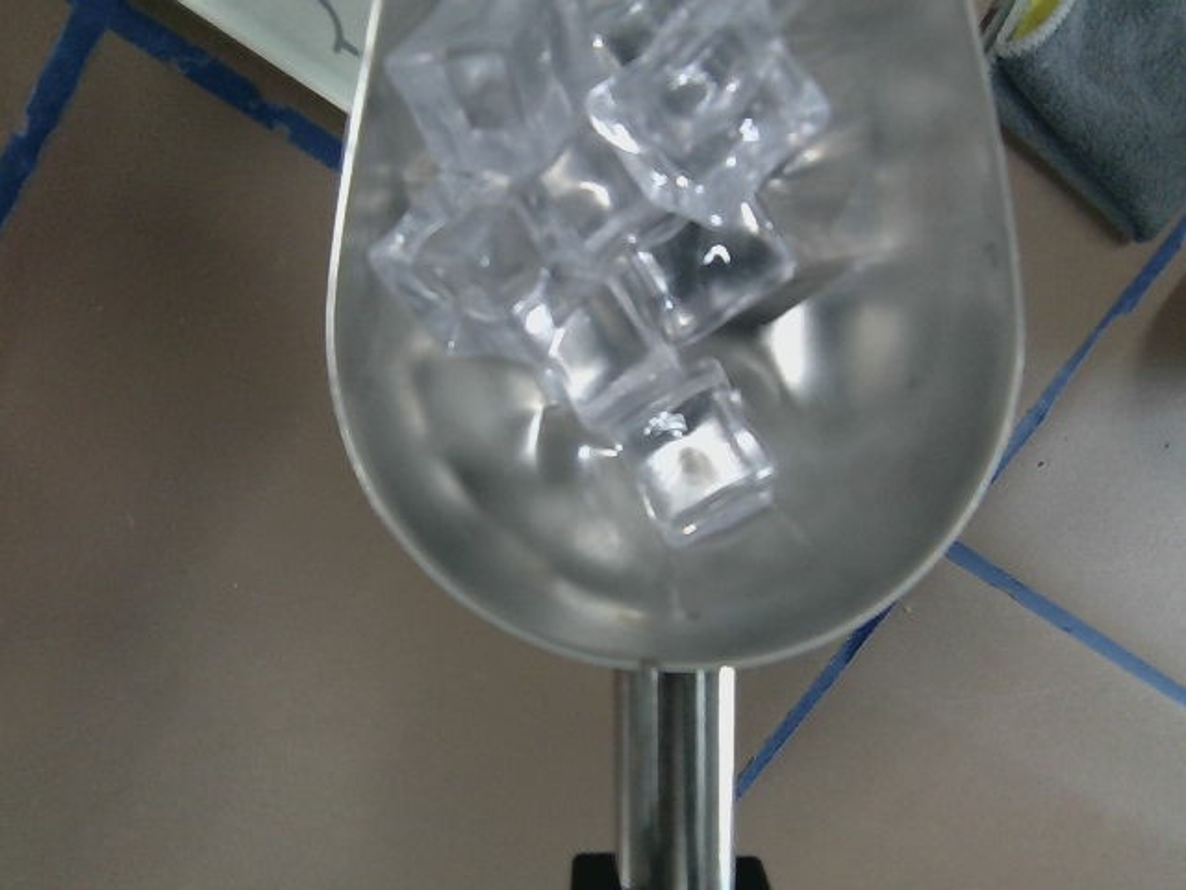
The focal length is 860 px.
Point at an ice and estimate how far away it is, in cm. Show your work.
Location: (701, 468)
Edge pixels: (662, 395), (729, 525)
Size in pixels = sqrt((729 - 662)**2 + (525 - 395)**2) = 146 px
True size ~ 2.3 cm
Depth = focal length * true size / size in pixels = 860 * 2.3 / 146 = 13.5 cm
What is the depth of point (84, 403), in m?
0.296
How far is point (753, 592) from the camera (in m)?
0.123
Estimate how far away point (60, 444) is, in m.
0.299
